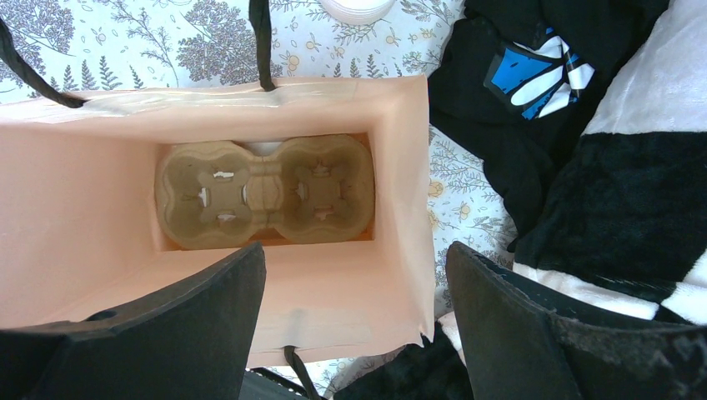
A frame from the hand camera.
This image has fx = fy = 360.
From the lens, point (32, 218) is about 208 mm away.
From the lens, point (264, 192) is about 358 mm away.
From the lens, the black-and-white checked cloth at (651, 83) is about 315 mm away.
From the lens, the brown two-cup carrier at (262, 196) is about 358 mm away.
